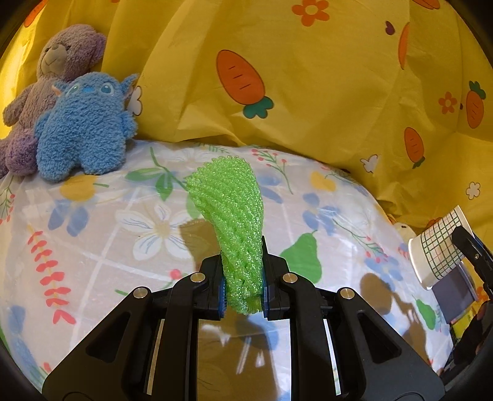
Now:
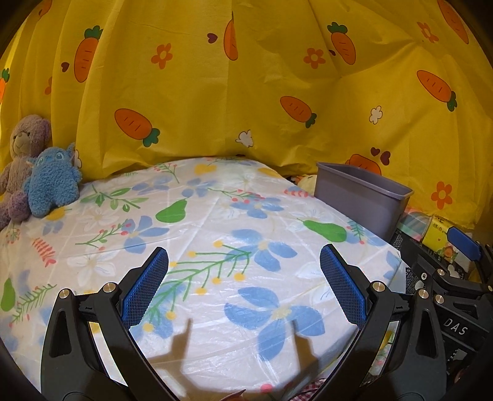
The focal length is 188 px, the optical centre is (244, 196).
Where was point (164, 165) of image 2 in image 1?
[268, 153]
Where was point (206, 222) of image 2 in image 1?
hidden
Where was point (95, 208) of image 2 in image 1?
[154, 202]
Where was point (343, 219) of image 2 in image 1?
[434, 300]
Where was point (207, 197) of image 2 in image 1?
[338, 238]
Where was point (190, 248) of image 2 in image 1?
hidden
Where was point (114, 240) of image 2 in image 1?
hidden
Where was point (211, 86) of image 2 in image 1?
[370, 84]
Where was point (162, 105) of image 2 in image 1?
[293, 72]
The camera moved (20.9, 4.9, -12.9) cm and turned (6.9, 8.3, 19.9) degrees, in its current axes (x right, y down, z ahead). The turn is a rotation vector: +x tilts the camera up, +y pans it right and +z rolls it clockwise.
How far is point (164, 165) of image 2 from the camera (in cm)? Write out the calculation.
In image 1: (268, 153)
Lens distortion: too large to triangulate
Estimated depth ≈ 52.5 cm
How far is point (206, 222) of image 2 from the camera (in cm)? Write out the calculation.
In image 1: hidden, so can't triangulate
Estimated depth ≈ 32.1 cm
